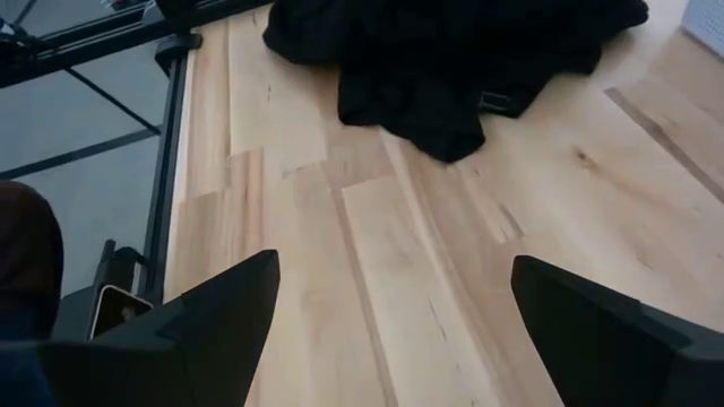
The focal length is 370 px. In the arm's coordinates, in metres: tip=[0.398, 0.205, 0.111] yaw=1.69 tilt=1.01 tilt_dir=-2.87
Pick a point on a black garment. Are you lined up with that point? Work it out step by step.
Black garment: pixel (444, 60)
Going straight down, the gripper lands at: (433, 361)
Error right in the picture ≈ 0.036 m
Error up in the picture ≈ 0.232 m
Picture right, in the arm's axes = (cos(yaw), sin(yaw)) = (cos(1.69), sin(1.69)) = (-0.119, 0.993)
Picture up, in the arm's axes = (-sin(yaw), cos(yaw)) = (-0.993, -0.119)
Move = error right × picture right + error up × picture up = 0.036 × (-0.119, 0.993) + 0.232 × (-0.993, -0.119) = (-0.235, 0.008) m
Goal = tip + move = (0.398, 0.205) + (-0.235, 0.008) = (0.163, 0.213) m
Length of the move = √((-0.235)² + 0.008²) = 0.235 m
Lined up (within 0.02 m)? 0.235 ≥ 0.02, so no
